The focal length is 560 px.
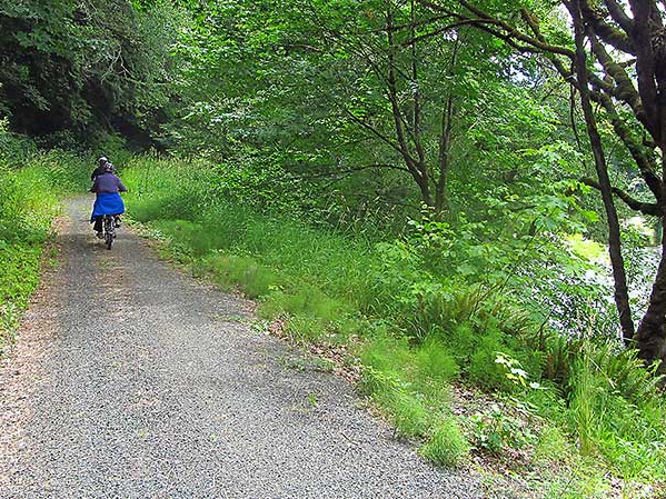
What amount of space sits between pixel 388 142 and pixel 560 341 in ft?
17.4

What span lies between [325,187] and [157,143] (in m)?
22.2

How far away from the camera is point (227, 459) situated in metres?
3.30

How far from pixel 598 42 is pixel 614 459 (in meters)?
7.27

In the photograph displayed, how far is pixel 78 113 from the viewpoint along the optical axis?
22.8m

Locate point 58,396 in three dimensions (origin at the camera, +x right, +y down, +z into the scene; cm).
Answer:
(-193, 104, 408)

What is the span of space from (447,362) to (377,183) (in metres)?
6.30

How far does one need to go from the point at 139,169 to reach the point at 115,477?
60.6ft

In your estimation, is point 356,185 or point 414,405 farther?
point 356,185

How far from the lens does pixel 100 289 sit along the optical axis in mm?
7232

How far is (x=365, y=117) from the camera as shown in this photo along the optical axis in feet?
31.3

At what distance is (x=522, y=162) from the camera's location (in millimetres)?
9879

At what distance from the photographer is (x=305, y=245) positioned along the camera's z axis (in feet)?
29.1

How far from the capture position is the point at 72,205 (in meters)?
16.8

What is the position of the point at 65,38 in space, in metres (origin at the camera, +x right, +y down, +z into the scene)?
(-5.78, -4.58, 12.50)

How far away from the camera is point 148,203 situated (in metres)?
14.5

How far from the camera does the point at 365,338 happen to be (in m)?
5.68

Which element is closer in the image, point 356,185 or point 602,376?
point 602,376

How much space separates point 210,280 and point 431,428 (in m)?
5.04

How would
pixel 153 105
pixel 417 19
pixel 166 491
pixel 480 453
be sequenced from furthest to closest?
pixel 153 105, pixel 417 19, pixel 480 453, pixel 166 491

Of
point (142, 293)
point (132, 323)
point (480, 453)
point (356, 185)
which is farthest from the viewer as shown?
point (356, 185)

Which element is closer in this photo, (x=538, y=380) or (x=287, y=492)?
(x=287, y=492)

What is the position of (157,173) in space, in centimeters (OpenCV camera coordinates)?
(-563, -243, 1837)
